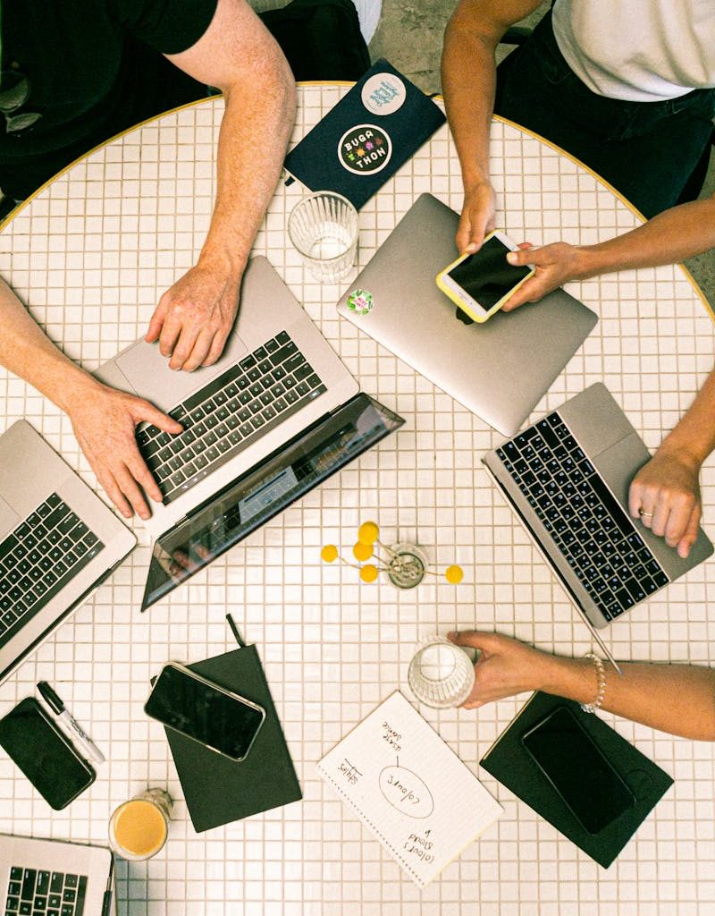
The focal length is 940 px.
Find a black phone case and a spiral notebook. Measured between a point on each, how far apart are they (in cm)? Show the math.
Black phone case: at (595, 751), depth: about 119.0 cm
Spiral notebook: at (409, 788), depth: about 120.1 cm
Offset in the image plane: about 24.1 cm
Depth offset = 120.1 - 119.0 = 1.1 cm
Total distance = sqrt(offset in the image plane^2 + depth offset^2) = sqrt(24.1^2 + 1.1^2) = 24.1 cm
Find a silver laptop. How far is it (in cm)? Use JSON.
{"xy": [242, 428], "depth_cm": 122.2}
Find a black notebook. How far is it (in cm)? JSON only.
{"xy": [553, 803], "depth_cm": 119.4}
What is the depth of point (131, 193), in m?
1.299
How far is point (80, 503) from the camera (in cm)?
123.8
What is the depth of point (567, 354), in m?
1.250
